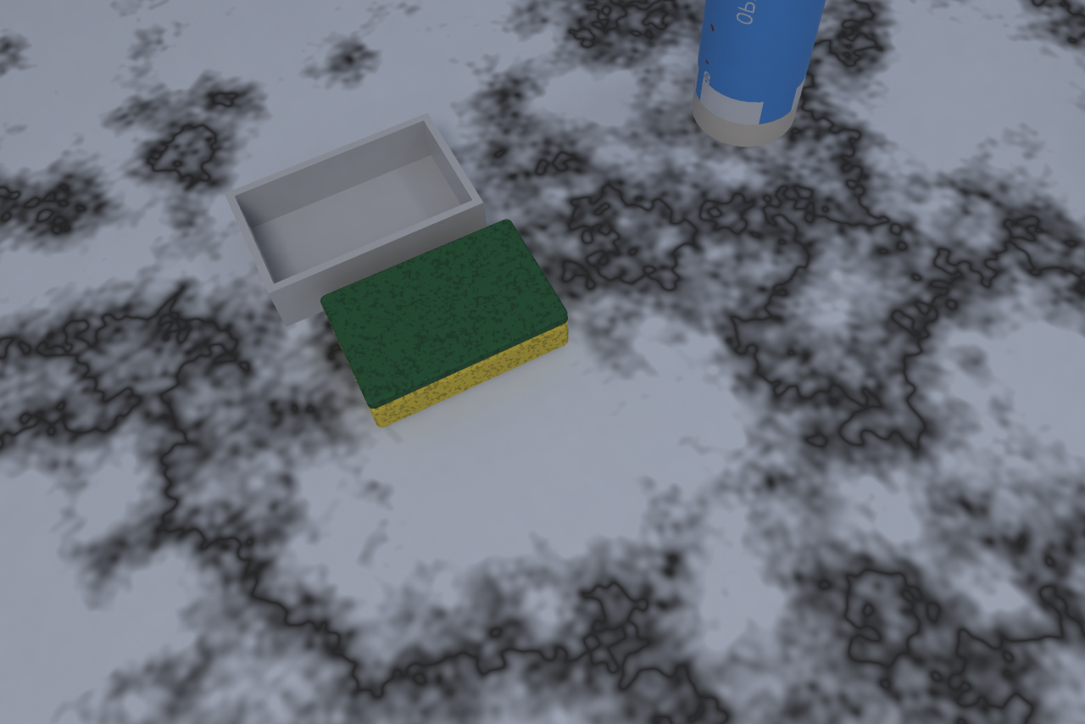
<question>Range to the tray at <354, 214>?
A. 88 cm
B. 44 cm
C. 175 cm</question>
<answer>B</answer>
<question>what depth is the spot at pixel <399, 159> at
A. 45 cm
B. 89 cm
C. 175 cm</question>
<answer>A</answer>
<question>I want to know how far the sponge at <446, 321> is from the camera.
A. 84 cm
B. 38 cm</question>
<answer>B</answer>
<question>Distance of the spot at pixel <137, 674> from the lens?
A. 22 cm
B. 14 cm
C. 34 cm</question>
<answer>C</answer>
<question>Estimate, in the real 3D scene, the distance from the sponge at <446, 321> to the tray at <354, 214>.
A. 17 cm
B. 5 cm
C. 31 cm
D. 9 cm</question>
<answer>D</answer>
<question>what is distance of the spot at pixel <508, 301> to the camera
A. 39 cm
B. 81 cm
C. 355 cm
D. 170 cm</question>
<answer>A</answer>
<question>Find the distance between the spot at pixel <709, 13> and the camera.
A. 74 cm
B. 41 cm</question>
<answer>B</answer>
